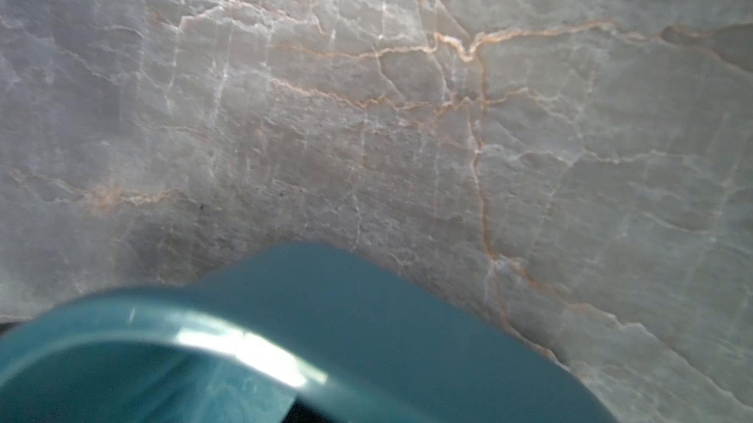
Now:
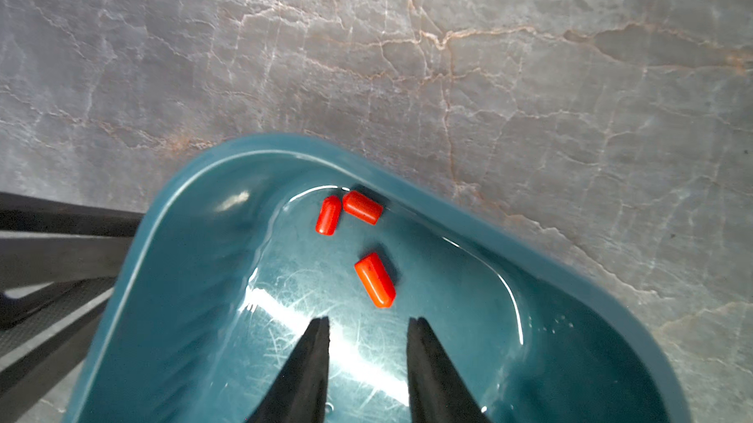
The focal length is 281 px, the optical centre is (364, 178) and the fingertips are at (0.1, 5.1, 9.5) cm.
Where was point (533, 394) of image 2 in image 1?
out of view
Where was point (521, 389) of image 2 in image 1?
out of view
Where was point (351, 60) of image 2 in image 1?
[335, 79]
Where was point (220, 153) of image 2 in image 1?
[60, 327]
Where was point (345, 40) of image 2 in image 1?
[325, 50]
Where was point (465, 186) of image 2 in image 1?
[505, 261]
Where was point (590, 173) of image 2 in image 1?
[698, 245]
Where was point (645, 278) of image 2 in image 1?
out of view
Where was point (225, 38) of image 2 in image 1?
[158, 50]
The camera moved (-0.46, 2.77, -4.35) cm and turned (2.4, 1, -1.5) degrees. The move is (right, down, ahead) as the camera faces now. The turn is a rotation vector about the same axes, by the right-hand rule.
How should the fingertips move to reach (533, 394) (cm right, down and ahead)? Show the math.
Same point in image 1: out of view, so can't triangulate
Depth: about 12.3 cm
Right of the camera: about 7.4 cm
Down from the camera: about 8.9 cm
From the fingertips = (right, down, depth) - fingertips = (7.4, 8.9, 12.3) - (0.1, 5.1, 9.5) = (7.3, 3.8, 2.8) cm
Between the fingers? no
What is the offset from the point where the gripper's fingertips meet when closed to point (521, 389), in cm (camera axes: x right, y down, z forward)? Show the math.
Same point in image 1: out of view, so can't triangulate
Depth: about 13.0 cm
Right of the camera: about 7.3 cm
Down from the camera: about 9.1 cm
From the fingertips = (right, down, depth) - fingertips = (7.3, 9.1, 13.0) - (0.1, 5.1, 9.5) = (7.2, 4.0, 3.5) cm
Between the fingers? no
